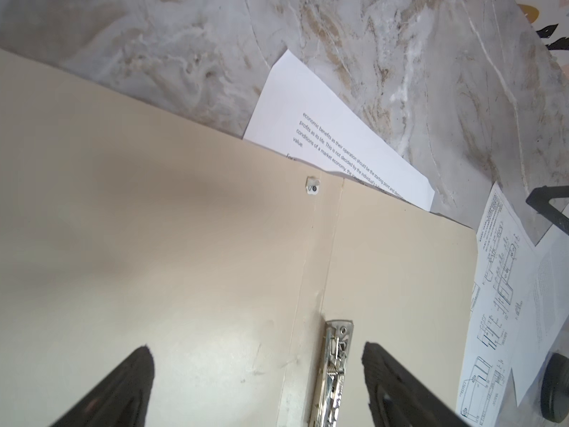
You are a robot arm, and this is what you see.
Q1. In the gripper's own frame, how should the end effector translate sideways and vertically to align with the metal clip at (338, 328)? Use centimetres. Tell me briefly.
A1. Move 7cm to the right and 7cm down.

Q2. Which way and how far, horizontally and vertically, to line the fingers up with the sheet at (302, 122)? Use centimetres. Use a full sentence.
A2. In the wrist camera view, aligning the jaws with the sheet at (302, 122) takes a move of 3cm to the right and 7cm up.

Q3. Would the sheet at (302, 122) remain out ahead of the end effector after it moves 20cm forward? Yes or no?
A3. no

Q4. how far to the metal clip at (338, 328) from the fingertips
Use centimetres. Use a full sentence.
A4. From the fingertips, the distance to the metal clip comes to 12cm.

